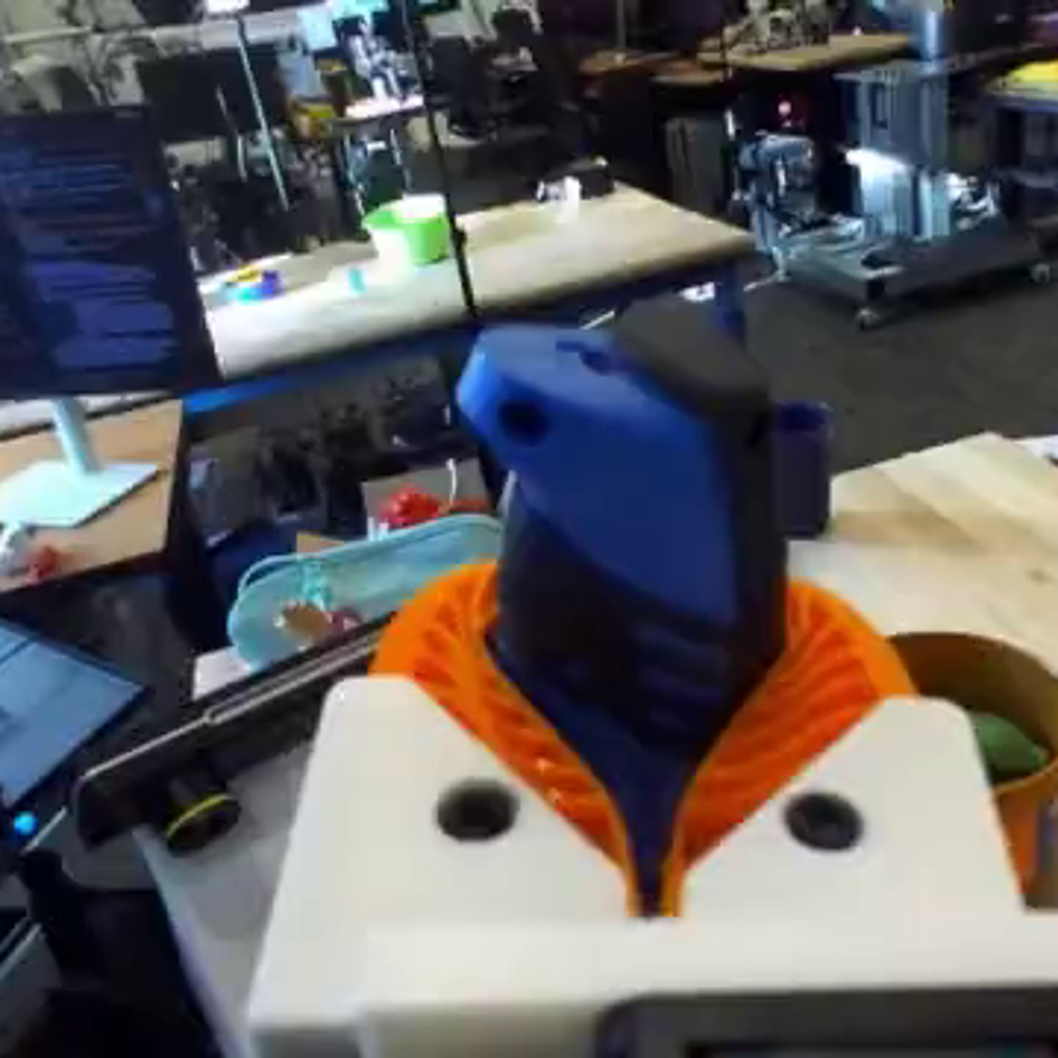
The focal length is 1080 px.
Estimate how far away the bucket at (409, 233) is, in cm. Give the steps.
Real span ≈ 17.1 cm
Edge pixels: (371, 240), (446, 225)
Span in pixels = √((446 − 371)² + (240 − 225)²) = 76 px
Distance from the camera = focal length × real span ÷ span in pixels = 1080 × 17.1 ÷ 76 = 243.0 cm
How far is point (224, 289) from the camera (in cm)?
236.5
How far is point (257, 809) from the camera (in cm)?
29.6
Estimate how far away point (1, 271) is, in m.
1.342
